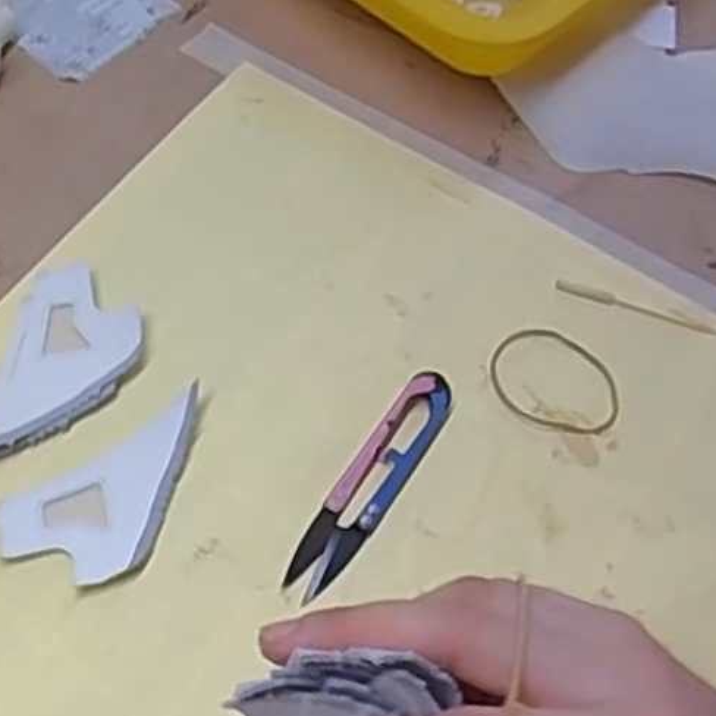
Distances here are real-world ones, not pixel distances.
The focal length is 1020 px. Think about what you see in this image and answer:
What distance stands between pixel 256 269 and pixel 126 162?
0.088 m

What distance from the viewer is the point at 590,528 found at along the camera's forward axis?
388 millimetres

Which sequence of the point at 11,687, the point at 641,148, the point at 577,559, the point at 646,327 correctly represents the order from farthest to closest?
the point at 641,148, the point at 646,327, the point at 577,559, the point at 11,687

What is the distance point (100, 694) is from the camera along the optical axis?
34.0 cm

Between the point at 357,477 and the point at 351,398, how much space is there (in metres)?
0.036

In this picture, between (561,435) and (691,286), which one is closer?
(561,435)

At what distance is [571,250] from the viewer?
17.60 inches

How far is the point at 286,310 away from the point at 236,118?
106mm

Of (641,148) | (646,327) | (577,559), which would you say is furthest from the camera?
(641,148)

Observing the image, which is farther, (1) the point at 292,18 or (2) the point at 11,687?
(1) the point at 292,18

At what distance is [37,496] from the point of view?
1.203 feet

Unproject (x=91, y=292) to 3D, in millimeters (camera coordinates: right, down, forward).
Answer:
(-108, -26, 406)

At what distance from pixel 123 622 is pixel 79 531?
1.46 inches

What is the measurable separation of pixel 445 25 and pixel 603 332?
14.7 cm

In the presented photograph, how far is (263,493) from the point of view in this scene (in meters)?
0.380

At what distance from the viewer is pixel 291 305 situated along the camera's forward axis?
0.420 metres

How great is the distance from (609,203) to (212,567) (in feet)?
0.785

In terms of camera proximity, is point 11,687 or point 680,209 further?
point 680,209

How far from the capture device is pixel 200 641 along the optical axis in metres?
0.352

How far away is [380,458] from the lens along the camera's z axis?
1.275 ft

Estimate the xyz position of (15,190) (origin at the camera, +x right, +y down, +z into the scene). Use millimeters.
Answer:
(-151, -74, 437)

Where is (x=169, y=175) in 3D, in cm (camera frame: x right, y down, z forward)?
(-8.3, -8.0, 44.1)

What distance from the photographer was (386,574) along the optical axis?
0.369 metres
